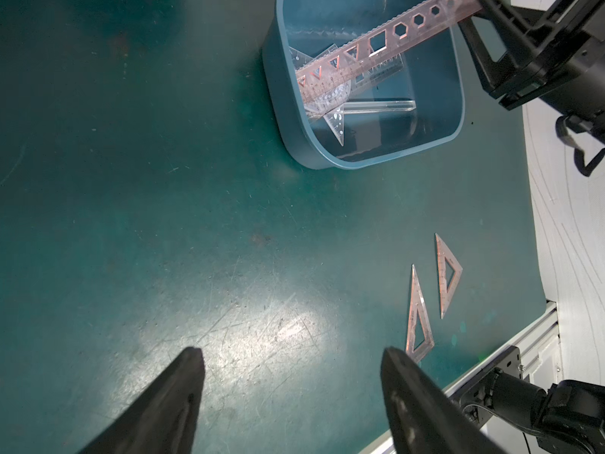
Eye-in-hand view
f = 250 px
(1) Would lining up on the blue storage box at pixel column 327, row 157 mean heading right?
a: Yes
b: No
Solution: a
(2) Robot, is the long reddish stencil ruler at pixel column 378, row 47 under 0.36 m from your finger tips?
a: No
b: Yes
Solution: b
(3) Along the line the hand is pointing, how far ahead of the fingertips does the blue storage box at pixel column 327, row 157 lie?
a: 0.157 m
b: 0.077 m
Solution: a
